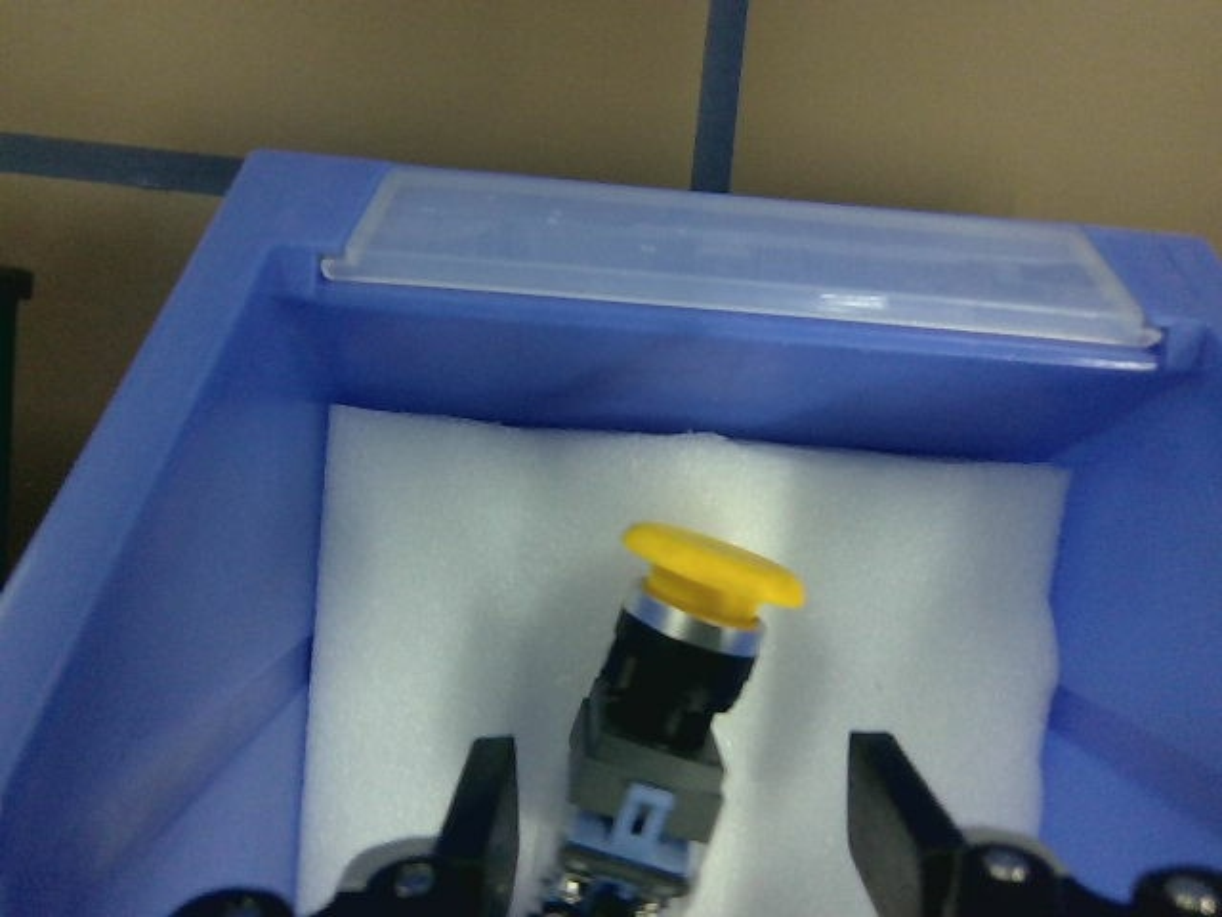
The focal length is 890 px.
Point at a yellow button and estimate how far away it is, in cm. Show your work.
Location: (715, 581)
Edges: (643, 557), (791, 606)
Size in pixels = √((791 − 643)² + (606 − 557)²) = 156 px
Physical size ≈ 3.1 cm
Distance = focal length × physical size / size in pixels = 890 × 3.1 / 156 = 17.7 cm
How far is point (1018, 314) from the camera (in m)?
0.170
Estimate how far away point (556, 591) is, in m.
0.203
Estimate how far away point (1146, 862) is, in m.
0.177
